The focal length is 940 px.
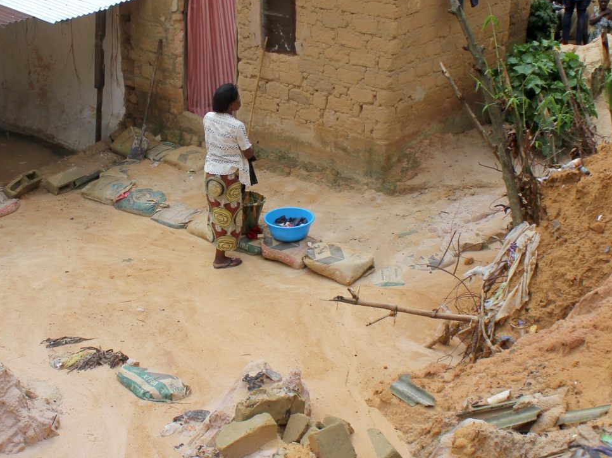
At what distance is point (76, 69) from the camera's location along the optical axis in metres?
10.7

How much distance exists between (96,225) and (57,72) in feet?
9.39

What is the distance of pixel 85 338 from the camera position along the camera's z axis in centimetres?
679

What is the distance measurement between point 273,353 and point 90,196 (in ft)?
12.1

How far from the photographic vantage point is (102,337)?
6794mm

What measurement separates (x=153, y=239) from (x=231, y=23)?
2438 mm

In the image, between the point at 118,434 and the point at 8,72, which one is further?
the point at 8,72

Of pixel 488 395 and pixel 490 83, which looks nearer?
pixel 488 395

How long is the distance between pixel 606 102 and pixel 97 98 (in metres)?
5.49

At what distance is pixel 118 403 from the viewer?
19.1 feet

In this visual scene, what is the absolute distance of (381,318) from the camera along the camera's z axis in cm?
664

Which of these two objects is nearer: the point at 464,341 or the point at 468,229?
the point at 464,341

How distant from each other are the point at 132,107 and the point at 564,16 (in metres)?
4.91

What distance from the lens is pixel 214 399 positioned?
5.92m

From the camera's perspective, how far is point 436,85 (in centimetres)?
919

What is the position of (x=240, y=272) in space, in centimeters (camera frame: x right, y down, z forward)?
(-55, 36, 783)

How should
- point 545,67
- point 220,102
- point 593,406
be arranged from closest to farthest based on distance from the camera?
point 593,406 < point 220,102 < point 545,67

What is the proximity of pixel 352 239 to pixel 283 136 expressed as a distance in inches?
67.6

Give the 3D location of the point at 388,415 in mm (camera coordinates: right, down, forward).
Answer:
(473, 1082, 5555)

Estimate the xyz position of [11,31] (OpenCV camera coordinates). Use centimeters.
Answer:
(-357, -240, 1107)

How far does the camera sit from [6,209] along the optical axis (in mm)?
9077

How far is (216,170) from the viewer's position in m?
7.54

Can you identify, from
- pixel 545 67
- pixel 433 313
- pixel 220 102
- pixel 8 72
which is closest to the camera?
pixel 433 313
